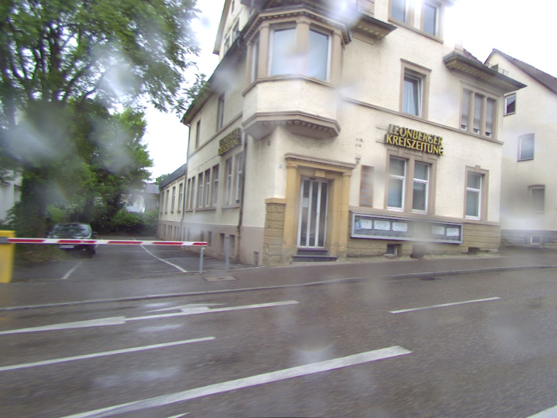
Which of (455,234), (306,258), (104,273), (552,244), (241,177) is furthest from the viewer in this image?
(552,244)

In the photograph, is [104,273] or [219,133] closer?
[104,273]

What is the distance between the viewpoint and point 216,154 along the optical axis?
648 inches

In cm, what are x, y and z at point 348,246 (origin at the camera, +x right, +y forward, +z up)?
(239, 1152, -120)

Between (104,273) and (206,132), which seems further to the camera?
(206,132)

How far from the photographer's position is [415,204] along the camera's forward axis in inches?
551

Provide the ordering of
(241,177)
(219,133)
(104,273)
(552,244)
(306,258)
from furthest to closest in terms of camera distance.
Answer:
(552,244), (219,133), (241,177), (306,258), (104,273)

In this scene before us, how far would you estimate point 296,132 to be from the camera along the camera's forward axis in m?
10.7

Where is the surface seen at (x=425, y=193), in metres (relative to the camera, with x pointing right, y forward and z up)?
(5.85, 13.41, 0.58)

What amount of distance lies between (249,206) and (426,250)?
7.09 m

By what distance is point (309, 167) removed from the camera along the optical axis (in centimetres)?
1090

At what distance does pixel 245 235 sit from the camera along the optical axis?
39.0ft

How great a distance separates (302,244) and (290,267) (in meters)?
1.66

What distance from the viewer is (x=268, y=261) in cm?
1028

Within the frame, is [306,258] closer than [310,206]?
Yes

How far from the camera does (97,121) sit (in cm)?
1290

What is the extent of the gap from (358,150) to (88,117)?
32.6ft

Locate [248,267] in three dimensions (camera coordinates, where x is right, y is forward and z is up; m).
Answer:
(-0.86, 10.01, -1.64)

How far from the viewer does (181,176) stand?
989 inches

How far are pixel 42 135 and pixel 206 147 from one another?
7582 mm

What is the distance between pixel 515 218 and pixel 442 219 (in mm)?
10721

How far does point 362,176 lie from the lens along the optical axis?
39.0ft

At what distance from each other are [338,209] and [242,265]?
12.0 ft
